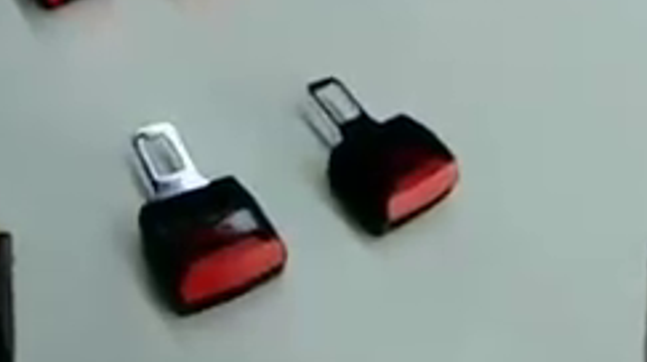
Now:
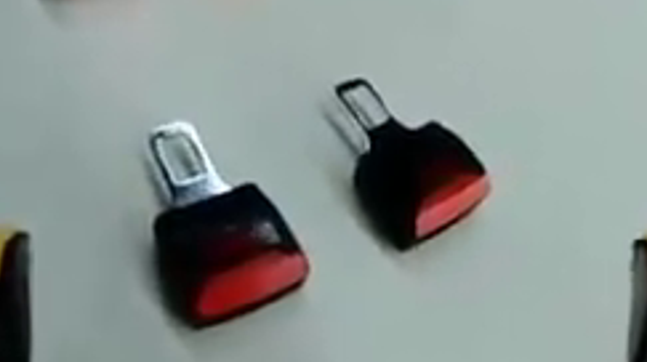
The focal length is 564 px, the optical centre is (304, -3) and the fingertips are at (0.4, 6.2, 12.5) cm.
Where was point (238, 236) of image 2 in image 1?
[219, 225]
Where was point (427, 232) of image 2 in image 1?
[399, 218]
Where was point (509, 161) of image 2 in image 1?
[476, 152]
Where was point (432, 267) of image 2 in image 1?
[406, 251]
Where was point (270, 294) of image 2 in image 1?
[251, 280]
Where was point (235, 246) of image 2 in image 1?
[216, 235]
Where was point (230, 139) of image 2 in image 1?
[210, 138]
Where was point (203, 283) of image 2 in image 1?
[187, 271]
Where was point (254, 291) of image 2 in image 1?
[235, 277]
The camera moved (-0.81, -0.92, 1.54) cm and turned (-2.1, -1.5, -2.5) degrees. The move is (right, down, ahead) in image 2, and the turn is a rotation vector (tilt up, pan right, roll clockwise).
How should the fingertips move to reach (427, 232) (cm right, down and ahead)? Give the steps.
Same point in image 1: (399, 218)
Lens distortion: too large to triangulate
Estimated depth ≈ 22.5 cm
Right of the camera ≈ 5.3 cm
Down from the camera ≈ 10.2 cm
From the fingertips = (right, down, depth) - fingertips = (5.3, 10.2, 22.5) - (0.4, 6.2, 12.5) = (4.9, 4.0, 10.0) cm
Would closing now pinch that exact spot? no
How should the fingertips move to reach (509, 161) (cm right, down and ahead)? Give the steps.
Same point in image 1: (476, 152)
Lens distortion: too large to triangulate
Estimated depth ≈ 27.5 cm
Right of the camera ≈ 10.8 cm
Down from the camera ≈ 8.7 cm
From the fingertips = (right, down, depth) - fingertips = (10.8, 8.7, 27.5) - (0.4, 6.2, 12.5) = (10.4, 2.5, 15.0) cm
Would closing now pinch that exact spot? no
